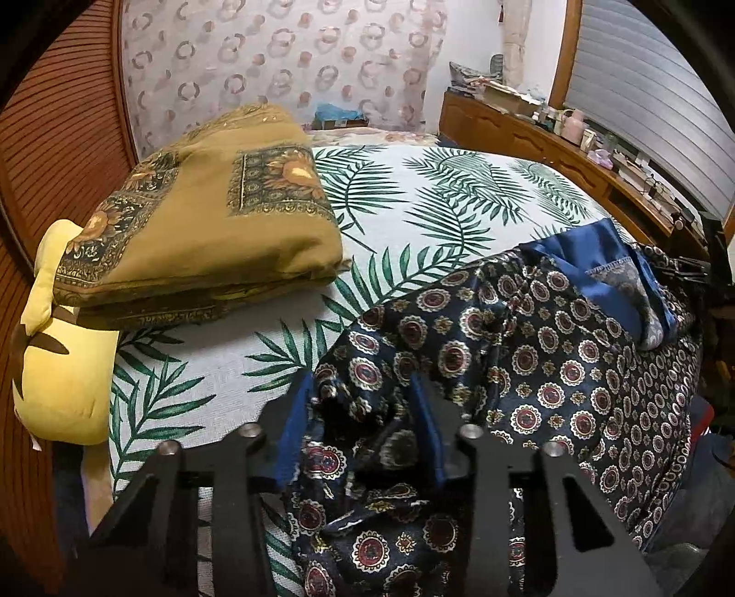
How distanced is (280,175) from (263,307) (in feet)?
0.263

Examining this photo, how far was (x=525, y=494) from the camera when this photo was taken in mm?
60

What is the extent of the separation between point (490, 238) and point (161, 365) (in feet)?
0.810

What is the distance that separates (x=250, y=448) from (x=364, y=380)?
52mm

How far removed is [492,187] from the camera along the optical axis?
0.284 meters

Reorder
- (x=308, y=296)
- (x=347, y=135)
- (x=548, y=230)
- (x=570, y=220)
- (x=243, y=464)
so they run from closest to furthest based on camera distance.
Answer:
1. (x=243, y=464)
2. (x=308, y=296)
3. (x=548, y=230)
4. (x=570, y=220)
5. (x=347, y=135)

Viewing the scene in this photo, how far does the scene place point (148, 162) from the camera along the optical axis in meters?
0.202

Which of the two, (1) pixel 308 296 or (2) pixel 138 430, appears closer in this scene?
(2) pixel 138 430

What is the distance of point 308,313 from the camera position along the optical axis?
0.151 m

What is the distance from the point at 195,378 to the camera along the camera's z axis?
120mm

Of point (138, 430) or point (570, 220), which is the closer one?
point (138, 430)

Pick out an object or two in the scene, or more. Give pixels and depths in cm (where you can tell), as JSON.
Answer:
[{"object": "wooden sideboard", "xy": [528, 133], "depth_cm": 117.7}, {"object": "palm-leaf bedspread", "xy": [436, 193], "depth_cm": 25.2}, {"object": "wooden slatted wall", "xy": [59, 138]}, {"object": "dark medallion-print garment", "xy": [528, 349]}, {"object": "folded mustard-coloured cloth", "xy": [202, 221], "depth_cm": 12.6}, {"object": "yellow plush toy", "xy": [64, 368]}]

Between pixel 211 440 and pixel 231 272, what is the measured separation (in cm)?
7.6

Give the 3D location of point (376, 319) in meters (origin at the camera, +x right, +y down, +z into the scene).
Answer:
(0.007, 0.005, 0.125)

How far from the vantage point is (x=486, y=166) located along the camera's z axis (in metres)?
0.327

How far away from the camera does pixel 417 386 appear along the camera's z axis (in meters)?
0.098

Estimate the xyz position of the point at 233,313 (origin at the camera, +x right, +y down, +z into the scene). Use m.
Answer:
(-0.070, 0.003, 0.145)

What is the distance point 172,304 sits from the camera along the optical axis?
0.396 ft
